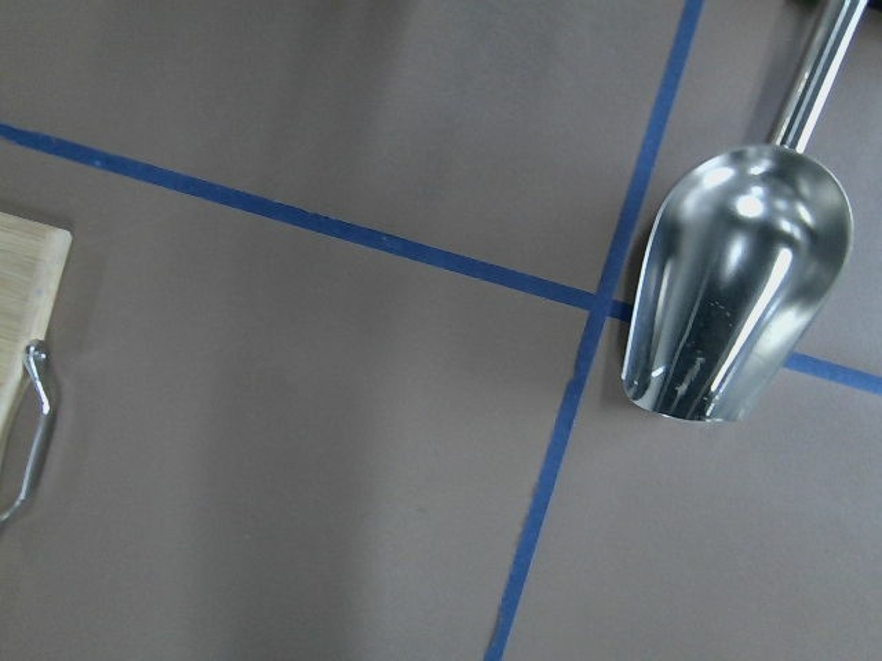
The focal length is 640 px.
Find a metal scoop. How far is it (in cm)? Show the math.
Position in the image: (751, 233)
Endpoints: (693, 171), (847, 253)
Apparent size = √((847 - 693)² + (253 - 171)²) = 174 px
Actual size ≈ 8.7 cm
Depth = focal length × actual size / apparent size = 640 × 8.7 / 174 = 32.0 cm
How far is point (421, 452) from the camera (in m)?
0.357
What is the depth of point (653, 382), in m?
0.341
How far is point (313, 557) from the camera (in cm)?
35.8
